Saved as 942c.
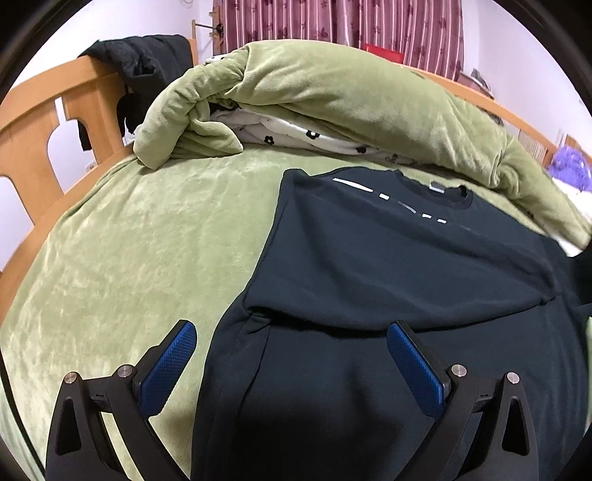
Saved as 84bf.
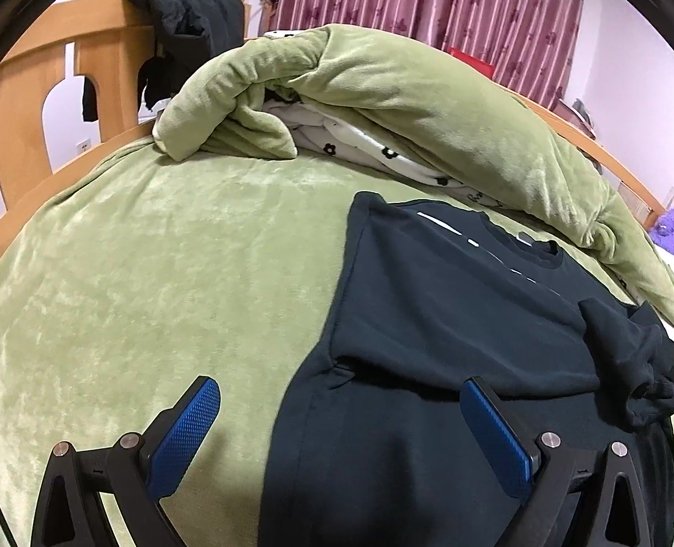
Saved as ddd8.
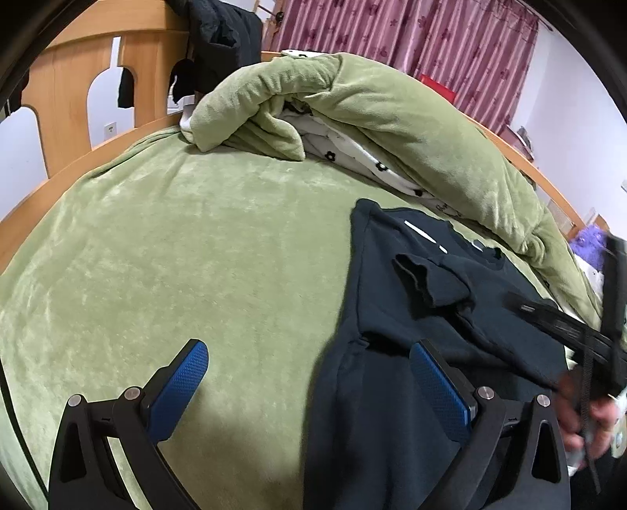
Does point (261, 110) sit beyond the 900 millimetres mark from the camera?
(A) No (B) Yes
(A)

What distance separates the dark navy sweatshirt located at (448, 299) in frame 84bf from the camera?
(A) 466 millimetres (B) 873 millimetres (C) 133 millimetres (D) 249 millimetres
(D)

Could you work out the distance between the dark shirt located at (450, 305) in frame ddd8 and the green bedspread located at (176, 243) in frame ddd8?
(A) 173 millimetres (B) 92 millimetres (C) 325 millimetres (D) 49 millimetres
(C)

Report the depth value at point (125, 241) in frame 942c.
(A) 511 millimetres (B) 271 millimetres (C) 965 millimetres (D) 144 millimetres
(B)

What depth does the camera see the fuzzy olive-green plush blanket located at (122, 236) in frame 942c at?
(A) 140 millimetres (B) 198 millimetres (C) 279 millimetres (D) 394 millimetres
(C)

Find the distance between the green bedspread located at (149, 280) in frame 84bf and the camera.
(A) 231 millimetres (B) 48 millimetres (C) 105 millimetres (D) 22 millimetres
(A)

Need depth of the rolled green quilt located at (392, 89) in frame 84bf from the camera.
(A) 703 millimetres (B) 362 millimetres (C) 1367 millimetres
(B)

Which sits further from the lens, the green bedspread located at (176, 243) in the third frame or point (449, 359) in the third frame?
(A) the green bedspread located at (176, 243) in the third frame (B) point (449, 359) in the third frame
(A)

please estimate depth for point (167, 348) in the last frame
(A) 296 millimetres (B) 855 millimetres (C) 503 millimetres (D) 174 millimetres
(D)

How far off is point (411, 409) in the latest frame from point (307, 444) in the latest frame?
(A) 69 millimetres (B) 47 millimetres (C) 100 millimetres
(C)

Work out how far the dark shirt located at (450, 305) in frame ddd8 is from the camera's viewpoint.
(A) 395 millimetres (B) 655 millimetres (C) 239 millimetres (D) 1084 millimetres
(C)

